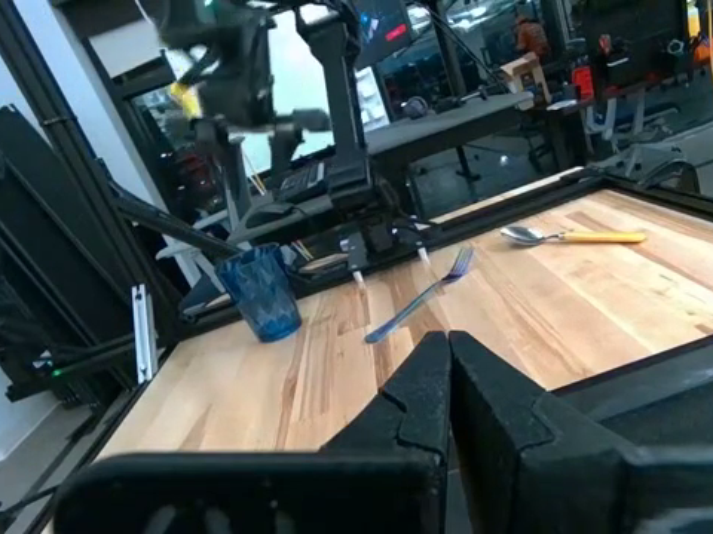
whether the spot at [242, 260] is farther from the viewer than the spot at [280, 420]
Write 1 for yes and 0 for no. 1
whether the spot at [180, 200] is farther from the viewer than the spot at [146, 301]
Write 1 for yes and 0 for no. 1
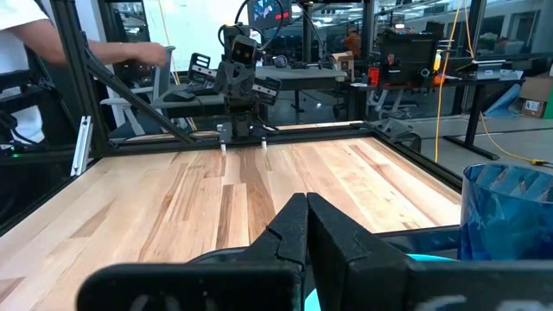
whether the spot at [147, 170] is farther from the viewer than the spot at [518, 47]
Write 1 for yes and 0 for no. 0
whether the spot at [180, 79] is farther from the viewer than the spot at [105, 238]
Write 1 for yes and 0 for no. 1
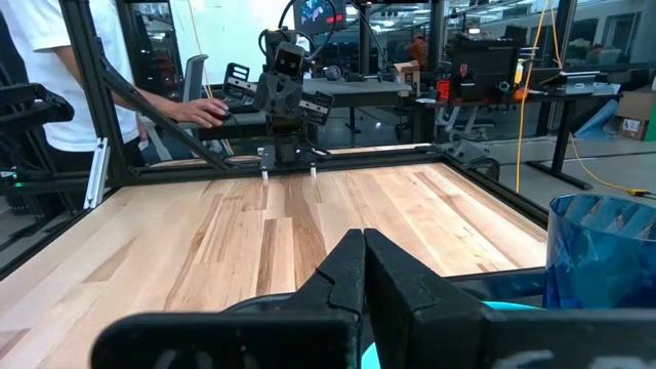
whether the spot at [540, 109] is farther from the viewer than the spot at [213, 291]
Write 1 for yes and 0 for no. 1
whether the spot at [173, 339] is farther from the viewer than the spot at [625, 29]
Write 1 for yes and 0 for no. 0
